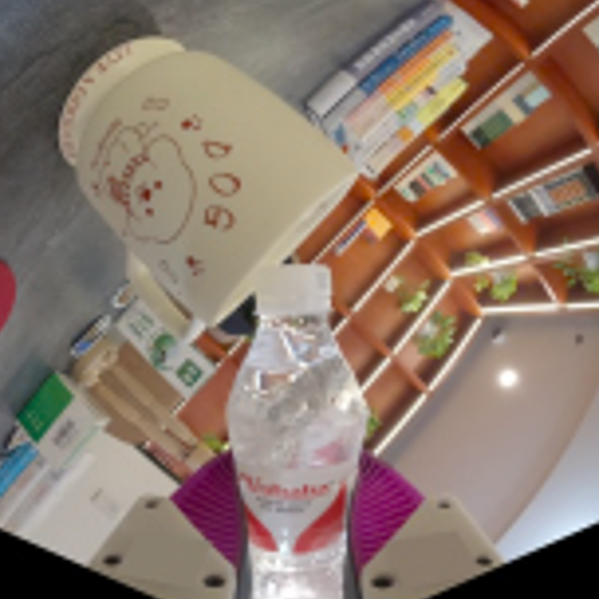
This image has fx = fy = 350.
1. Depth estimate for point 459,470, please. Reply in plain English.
Maybe 5.8ft.
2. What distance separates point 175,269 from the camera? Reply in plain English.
Estimated at 0.3ft.
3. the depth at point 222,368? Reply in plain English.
Estimated at 7.5ft.
